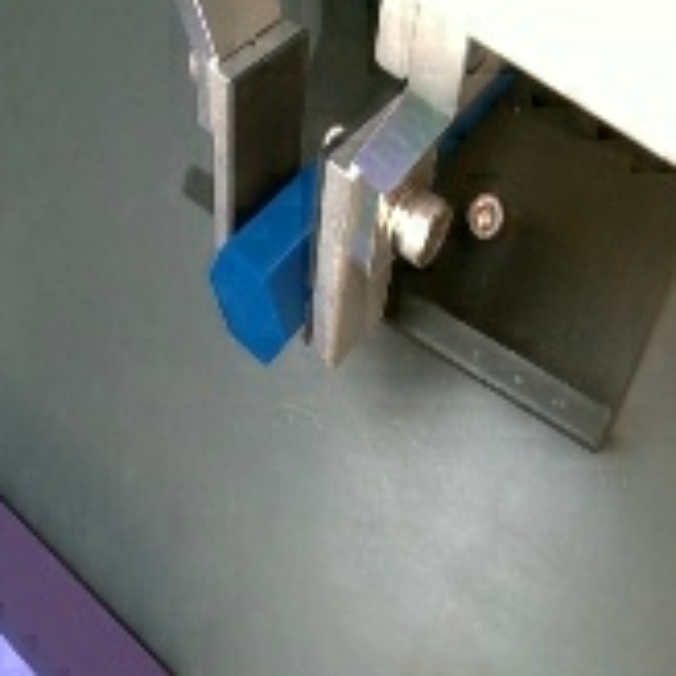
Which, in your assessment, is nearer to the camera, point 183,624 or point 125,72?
point 183,624

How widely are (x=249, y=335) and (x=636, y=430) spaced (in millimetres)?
108

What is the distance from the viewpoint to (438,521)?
199 millimetres

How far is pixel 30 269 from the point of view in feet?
0.885

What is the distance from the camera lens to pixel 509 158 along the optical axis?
7.77 inches

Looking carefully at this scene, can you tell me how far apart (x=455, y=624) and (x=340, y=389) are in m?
0.065

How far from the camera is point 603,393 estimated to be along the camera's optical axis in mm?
181

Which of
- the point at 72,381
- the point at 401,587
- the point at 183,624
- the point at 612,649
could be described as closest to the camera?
the point at 612,649

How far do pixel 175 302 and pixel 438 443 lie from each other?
0.106m

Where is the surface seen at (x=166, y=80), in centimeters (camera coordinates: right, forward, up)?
(-6.7, 25.4, 7.6)

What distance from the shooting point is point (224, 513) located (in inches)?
8.82

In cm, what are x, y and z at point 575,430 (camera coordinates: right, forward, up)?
(5.0, 14.4, -1.5)

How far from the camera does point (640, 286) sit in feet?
0.595

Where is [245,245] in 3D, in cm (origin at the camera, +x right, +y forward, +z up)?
(-2.1, 14.4, 1.5)

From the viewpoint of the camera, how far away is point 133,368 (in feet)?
0.803

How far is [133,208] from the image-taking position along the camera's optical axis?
0.253m

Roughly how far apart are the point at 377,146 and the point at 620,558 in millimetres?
117

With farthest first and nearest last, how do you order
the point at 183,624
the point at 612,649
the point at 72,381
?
the point at 72,381
the point at 183,624
the point at 612,649

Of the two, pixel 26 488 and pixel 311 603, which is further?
pixel 26 488

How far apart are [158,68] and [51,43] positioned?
6.2cm

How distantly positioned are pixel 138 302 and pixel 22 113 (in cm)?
9.8

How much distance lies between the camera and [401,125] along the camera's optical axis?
0.116m

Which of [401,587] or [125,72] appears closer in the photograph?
[401,587]
